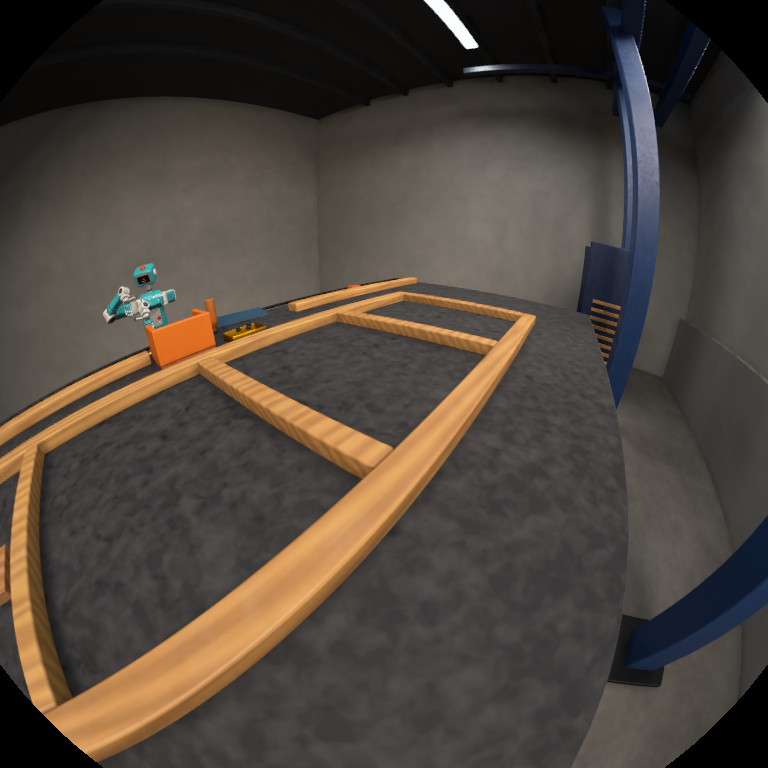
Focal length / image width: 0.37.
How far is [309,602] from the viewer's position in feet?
1.00

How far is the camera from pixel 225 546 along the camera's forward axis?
1.347 ft

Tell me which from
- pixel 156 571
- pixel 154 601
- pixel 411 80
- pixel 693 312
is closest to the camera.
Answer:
pixel 154 601

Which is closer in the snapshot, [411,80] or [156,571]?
[156,571]

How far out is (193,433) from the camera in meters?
0.70

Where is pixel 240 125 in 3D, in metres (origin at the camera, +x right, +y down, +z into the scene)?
(-2.715, -4.890, 3.346)

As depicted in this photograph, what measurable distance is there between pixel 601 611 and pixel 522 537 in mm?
219

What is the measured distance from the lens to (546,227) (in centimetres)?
338.2

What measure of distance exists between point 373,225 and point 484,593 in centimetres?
588.4

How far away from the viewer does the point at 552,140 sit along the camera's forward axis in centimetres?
264.0

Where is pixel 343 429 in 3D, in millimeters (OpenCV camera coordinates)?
(-92, 104, 644)

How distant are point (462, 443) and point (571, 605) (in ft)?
1.52

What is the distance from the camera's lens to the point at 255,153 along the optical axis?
12.813 feet

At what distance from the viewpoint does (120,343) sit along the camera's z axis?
10.472ft

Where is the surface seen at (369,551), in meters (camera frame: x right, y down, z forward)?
(-0.024, 0.277, 0.418)

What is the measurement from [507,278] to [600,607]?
464.3 cm

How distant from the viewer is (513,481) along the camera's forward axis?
1.861 feet

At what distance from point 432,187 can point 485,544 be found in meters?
5.25

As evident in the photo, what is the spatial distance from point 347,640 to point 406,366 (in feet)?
3.04

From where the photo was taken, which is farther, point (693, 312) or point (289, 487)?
point (693, 312)

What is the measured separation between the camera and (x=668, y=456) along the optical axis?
1587 mm

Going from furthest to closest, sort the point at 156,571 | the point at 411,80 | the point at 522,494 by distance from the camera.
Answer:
the point at 411,80 → the point at 522,494 → the point at 156,571

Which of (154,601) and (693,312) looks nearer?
(154,601)
